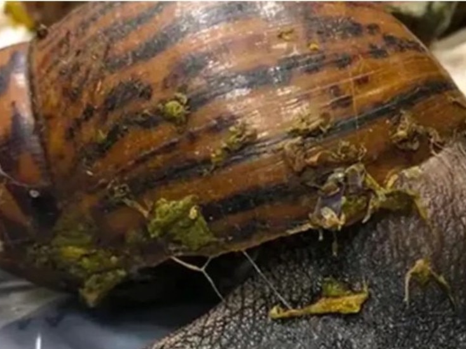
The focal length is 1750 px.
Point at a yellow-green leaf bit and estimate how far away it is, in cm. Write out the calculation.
Position in the image: (326, 304)
Edge pixels: (269, 316), (368, 297)
Span in the image = √((368 − 269)² + (316 − 297)²) = 101 px
Actual span ≈ 2.1 cm
Depth = focal length × actual span ÷ span in the image = 1750 × 2.1 ÷ 101 = 36.4 cm
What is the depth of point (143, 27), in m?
0.373
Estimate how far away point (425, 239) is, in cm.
36.7
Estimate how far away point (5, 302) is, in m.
0.430
